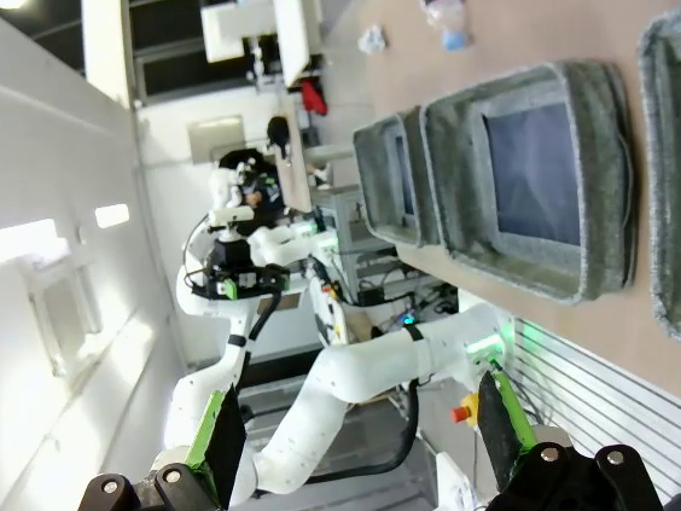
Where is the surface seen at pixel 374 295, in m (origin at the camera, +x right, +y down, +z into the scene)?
(0.194, 0.224, 2.474)

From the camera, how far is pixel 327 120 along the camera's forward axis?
16.572 feet

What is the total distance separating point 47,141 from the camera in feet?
8.827

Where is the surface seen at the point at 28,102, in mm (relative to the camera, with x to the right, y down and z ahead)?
(-2196, -1110, 2424)

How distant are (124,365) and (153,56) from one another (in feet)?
13.242

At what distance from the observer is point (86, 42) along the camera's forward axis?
14.771 feet

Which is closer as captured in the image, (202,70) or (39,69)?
(39,69)

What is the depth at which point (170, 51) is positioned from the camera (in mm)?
5126

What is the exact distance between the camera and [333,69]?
434.9 cm

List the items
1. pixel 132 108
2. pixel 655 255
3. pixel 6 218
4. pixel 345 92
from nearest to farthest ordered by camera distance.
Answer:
pixel 655 255
pixel 6 218
pixel 345 92
pixel 132 108

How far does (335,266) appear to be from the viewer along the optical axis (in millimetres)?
2376

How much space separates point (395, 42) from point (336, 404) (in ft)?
2.357

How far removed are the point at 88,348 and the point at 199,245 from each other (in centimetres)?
254.0

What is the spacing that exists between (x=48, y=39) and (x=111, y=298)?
377.6 centimetres

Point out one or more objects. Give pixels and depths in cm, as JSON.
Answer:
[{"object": "bottle", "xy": [444, 3], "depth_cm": 52.3}, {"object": "baskets", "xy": [541, 267], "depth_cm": 49.4}, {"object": "paper ball", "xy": [372, 39], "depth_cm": 83.2}]

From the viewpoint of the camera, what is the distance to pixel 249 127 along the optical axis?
5428mm

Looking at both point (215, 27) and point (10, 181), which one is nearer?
point (10, 181)

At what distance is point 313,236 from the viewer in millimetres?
2409
